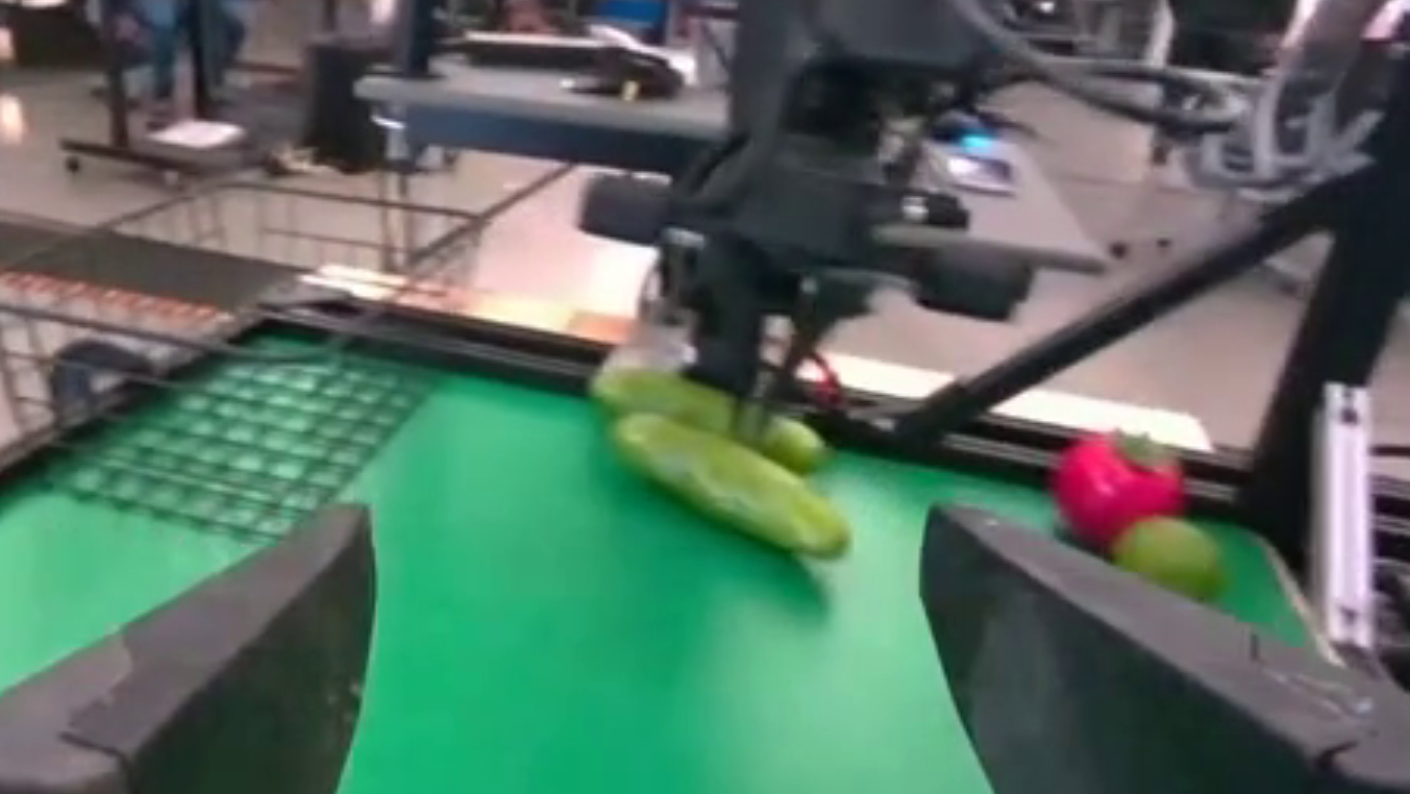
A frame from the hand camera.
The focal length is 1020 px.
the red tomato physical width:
68 mm
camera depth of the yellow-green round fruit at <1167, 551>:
542 mm
